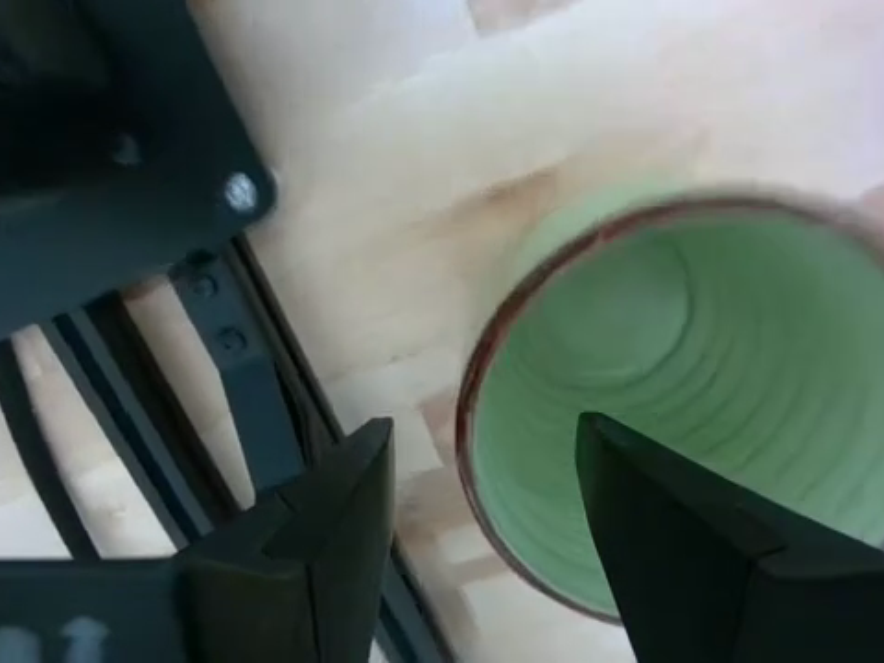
From the hand's current position, the green mug @ (719, 315) is to the right.
The camera's distance to the green mug @ (719, 315) comes out to 17.8 cm.
